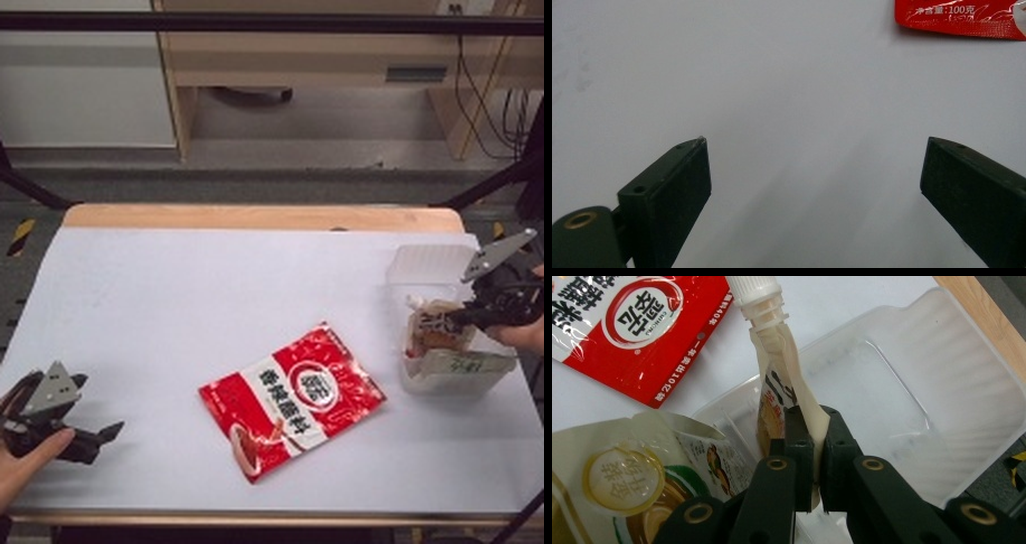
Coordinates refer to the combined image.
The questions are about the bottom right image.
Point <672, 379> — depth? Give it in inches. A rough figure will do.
Roughly 8 inches.
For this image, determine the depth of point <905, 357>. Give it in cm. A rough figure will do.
Approximately 26 centimeters.
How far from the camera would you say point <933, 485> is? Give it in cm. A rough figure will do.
Maybe 20 centimeters.
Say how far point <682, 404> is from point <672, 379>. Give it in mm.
Around 29 millimeters, point to point.
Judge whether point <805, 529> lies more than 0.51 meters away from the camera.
No
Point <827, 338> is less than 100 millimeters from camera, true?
No
